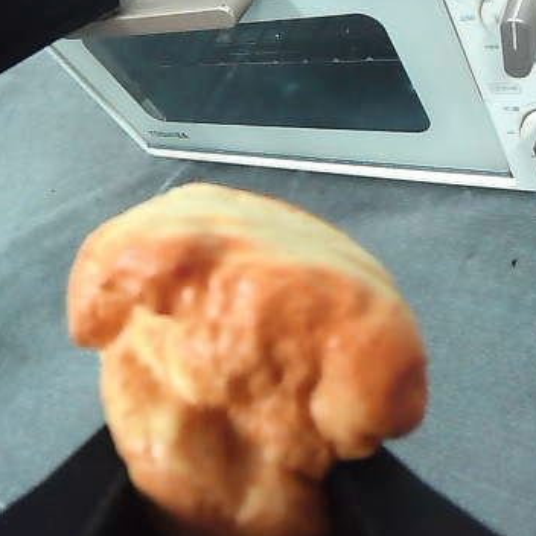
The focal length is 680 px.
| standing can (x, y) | Not found. |
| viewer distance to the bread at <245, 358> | 3 inches. |
